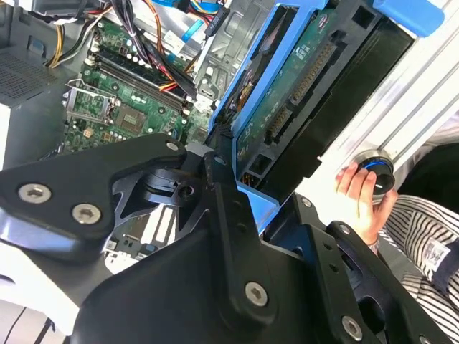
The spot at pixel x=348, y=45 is 33.0 centimetres above the table.
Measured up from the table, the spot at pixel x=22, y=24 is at 0.0 centimetres.
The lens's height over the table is 43.7 centimetres.
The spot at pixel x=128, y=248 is 14.0 centimetres above the table.
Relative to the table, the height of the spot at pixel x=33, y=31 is 0.0 centimetres.
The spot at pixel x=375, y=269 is 37.0 centimetres above the table.
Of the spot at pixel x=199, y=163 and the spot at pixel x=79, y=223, the spot at pixel x=79, y=223 is higher.
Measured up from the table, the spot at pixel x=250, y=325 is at 40.5 centimetres.
